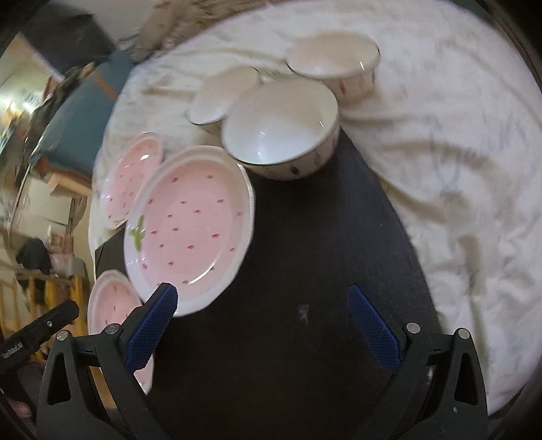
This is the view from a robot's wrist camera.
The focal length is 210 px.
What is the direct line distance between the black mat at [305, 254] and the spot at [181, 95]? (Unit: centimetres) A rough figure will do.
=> 41
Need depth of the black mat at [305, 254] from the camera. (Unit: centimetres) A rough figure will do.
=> 19
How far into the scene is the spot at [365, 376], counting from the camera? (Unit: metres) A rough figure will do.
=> 0.13
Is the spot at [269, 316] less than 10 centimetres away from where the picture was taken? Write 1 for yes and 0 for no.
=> 0
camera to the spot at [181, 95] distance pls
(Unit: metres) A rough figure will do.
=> 0.36
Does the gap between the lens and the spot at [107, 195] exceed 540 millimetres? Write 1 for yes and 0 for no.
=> 0
